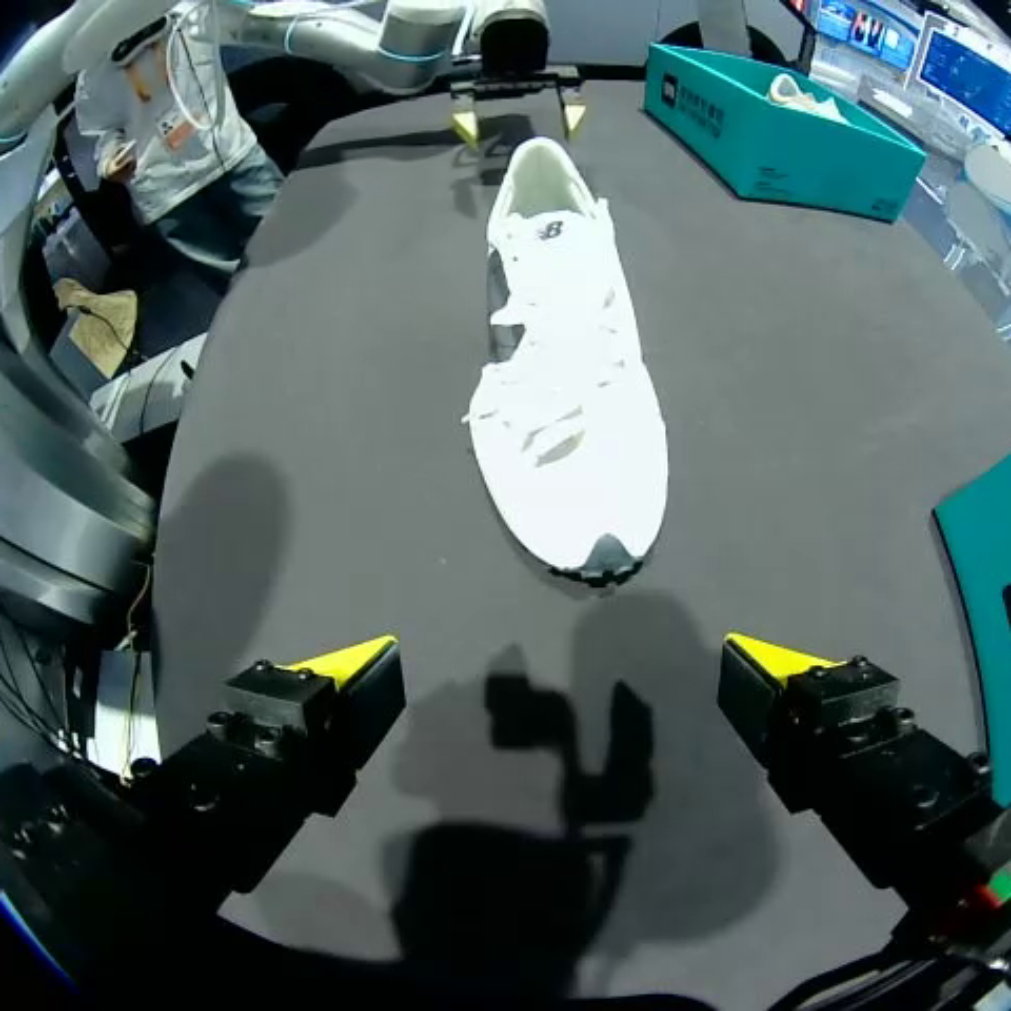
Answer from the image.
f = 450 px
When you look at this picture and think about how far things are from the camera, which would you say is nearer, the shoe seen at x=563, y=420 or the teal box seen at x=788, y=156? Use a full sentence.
When the shoe seen at x=563, y=420 and the teal box seen at x=788, y=156 are compared by distance to the camera, the closer is the shoe.
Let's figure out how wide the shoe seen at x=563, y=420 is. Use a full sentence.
The span of the shoe seen at x=563, y=420 from edge to edge is 92 mm.
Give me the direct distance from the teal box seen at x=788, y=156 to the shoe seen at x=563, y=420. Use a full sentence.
In the real scene, the teal box seen at x=788, y=156 and the shoe seen at x=563, y=420 are separated by 468 mm, point to point.
